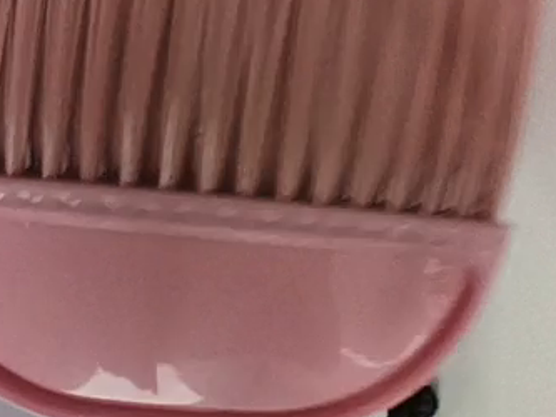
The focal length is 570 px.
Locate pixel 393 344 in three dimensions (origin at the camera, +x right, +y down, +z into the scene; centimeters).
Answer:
(2.2, 2.6, 10.5)

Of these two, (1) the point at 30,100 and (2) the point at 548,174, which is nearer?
(1) the point at 30,100

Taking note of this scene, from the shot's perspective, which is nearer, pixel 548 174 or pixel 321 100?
pixel 321 100

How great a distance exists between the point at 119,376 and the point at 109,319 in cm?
1.3

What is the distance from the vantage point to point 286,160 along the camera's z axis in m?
0.088

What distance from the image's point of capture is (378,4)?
82 mm

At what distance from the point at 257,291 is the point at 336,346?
0.063 ft

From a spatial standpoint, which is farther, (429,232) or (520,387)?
(520,387)

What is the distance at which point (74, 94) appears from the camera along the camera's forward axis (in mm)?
83

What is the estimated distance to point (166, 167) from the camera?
0.087 meters

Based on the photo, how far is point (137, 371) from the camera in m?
0.100

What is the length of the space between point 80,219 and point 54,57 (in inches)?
1.02

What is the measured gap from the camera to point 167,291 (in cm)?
9.4

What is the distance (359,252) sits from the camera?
0.311 ft

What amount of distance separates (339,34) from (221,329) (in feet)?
0.174

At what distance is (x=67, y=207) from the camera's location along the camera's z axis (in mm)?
87

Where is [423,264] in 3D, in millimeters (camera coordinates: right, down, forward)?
(25, 10, 98)

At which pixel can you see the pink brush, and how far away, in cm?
(187, 296), 9.5 cm
